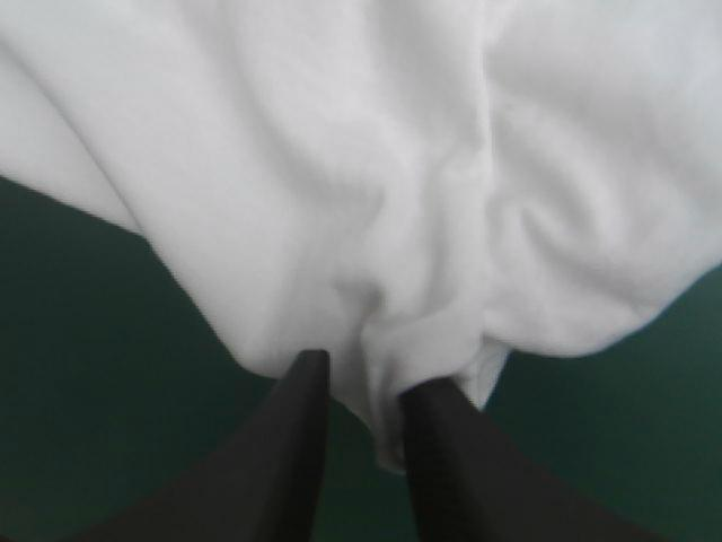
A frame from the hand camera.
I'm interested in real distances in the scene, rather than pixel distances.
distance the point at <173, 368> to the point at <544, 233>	0.11 m
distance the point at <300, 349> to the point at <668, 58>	0.09 m
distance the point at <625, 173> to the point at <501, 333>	0.04 m
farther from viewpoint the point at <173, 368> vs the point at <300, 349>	The point at <173, 368>
